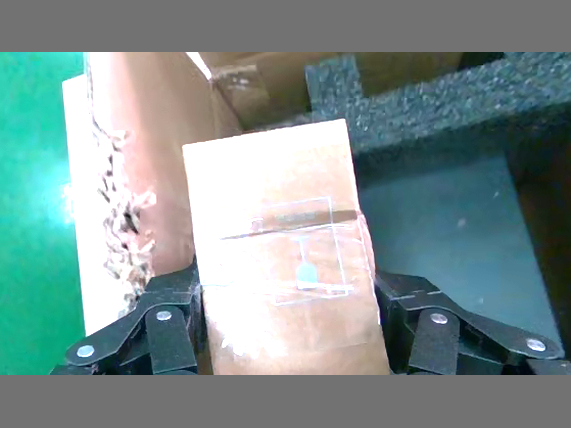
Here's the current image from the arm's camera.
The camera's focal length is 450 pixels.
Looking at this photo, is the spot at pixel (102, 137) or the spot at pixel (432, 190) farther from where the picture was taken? the spot at pixel (432, 190)
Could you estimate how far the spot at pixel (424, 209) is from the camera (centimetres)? 39.1 cm
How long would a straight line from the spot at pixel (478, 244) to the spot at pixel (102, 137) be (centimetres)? 31.2 cm
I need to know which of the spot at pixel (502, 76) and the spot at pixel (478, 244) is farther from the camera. the spot at pixel (478, 244)
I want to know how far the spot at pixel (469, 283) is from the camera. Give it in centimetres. 37.6 cm
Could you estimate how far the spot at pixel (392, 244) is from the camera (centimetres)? 38.9 cm
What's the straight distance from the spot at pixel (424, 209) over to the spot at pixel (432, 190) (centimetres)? 1.8 cm
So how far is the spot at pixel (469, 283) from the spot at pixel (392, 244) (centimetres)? 6.9 cm
